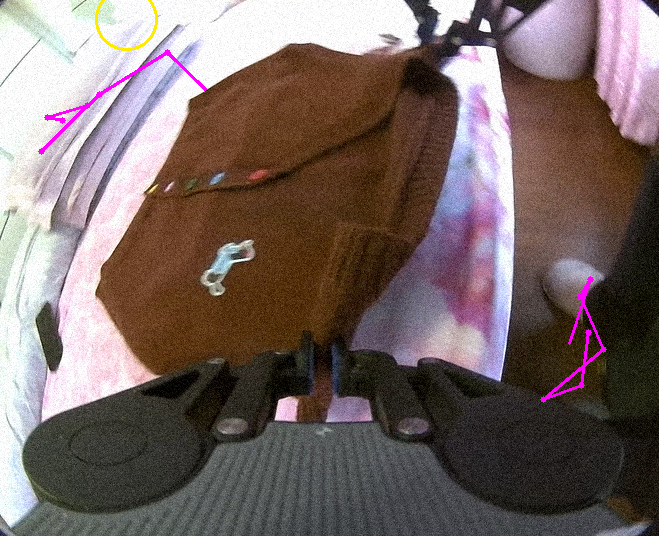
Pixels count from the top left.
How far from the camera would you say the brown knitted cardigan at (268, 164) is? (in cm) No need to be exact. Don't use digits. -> Twenty-eight centimetres.
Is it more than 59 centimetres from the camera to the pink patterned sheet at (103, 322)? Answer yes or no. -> No.
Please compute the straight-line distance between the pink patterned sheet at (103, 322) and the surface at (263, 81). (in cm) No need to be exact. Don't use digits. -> Forty-four centimetres.
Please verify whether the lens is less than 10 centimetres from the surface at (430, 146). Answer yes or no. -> No.
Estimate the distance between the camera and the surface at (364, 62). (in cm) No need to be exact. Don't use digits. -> Twenty-eight centimetres.
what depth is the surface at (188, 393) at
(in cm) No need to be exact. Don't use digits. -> Seven centimetres.
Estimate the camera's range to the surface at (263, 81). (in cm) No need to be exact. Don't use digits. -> Thirty-six centimetres.
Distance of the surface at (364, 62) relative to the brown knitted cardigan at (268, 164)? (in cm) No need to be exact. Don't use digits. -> Sixteen centimetres.
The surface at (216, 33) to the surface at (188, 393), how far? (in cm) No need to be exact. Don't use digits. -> One hundred ten centimetres.
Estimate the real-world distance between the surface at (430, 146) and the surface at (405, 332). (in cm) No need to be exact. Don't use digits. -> Thirteen centimetres.
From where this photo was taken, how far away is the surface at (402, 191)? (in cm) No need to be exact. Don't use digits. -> Nineteen centimetres.
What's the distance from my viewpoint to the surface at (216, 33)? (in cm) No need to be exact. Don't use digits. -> Seventy-four centimetres.
